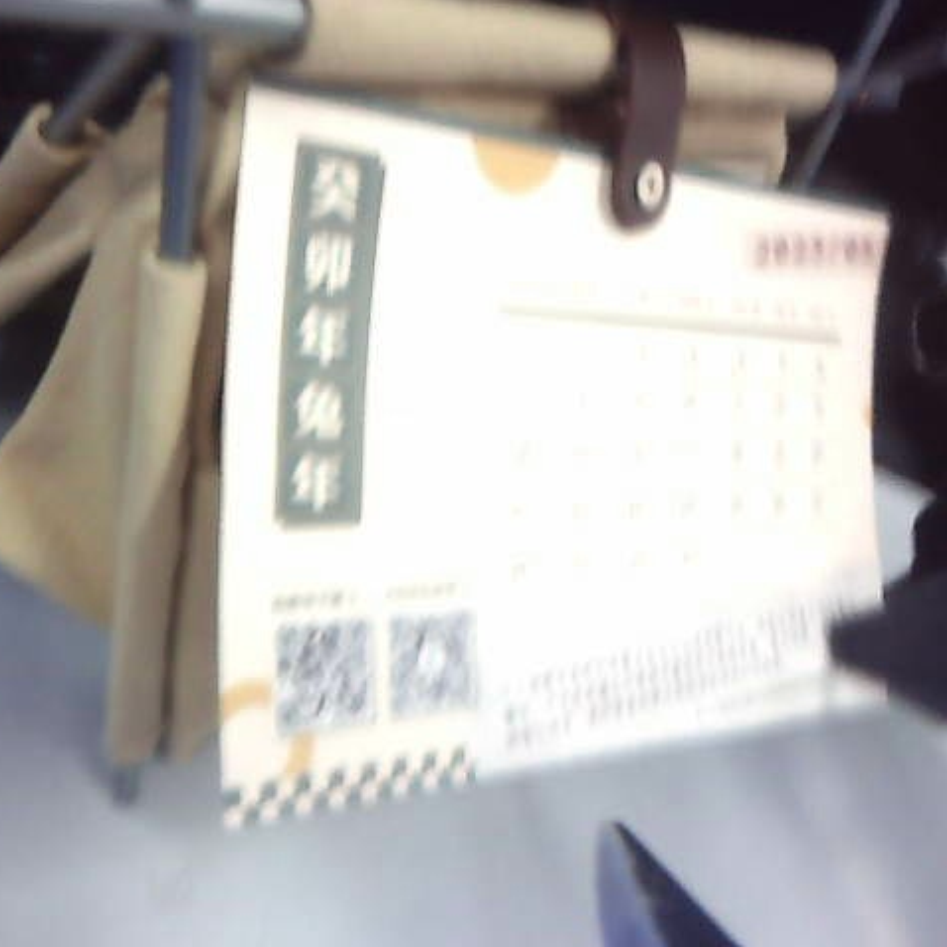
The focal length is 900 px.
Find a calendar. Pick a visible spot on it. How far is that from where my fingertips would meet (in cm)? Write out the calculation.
Where the fingertips would meet: at (279, 834), depth: about 9.5 cm
Calendar: at (551, 500), depth: about 17.5 cm
Ahead = object depth - fingertip depth = 17.5 - 9.5 = 8.0 cm
Right of the fingertips: about 4.5 cm
Down from the fingertips: about -3.3 cm
Distance = sqrt(ahead^2 + right^2 + down^2) = sqrt(8.0^2 + 4.5^2 + (-3.3)^2) = 9.8 cm
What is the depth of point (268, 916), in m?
0.20
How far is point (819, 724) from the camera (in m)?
0.33
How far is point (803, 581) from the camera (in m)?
0.21
